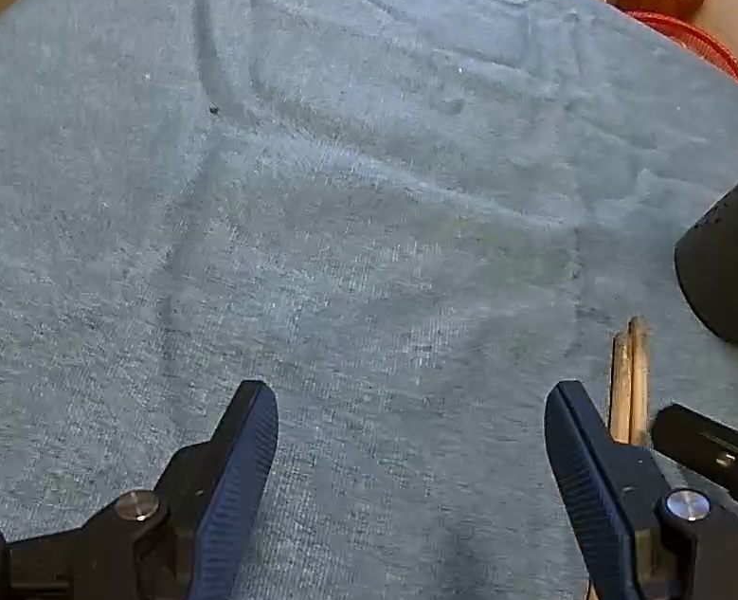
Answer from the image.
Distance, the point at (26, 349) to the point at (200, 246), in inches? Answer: roughly 2.8 in
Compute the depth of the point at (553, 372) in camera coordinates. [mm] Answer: 218 mm or so.
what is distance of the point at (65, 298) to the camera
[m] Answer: Its depth is about 0.174 m.
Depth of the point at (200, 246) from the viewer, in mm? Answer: The camera is 201 mm from the point at (200, 246).
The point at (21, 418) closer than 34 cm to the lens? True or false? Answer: True.
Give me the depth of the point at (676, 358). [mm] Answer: About 243 mm.
